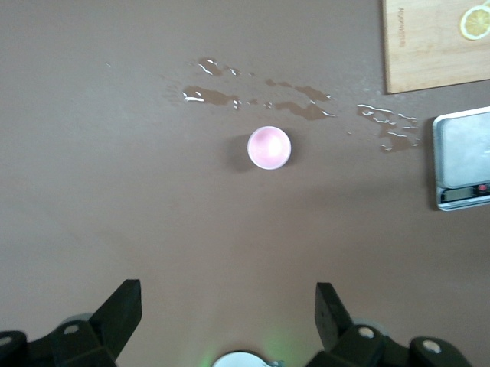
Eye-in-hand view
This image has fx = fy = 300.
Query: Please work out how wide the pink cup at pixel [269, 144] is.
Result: 0.079 metres
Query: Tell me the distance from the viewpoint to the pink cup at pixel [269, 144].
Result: 0.557 metres
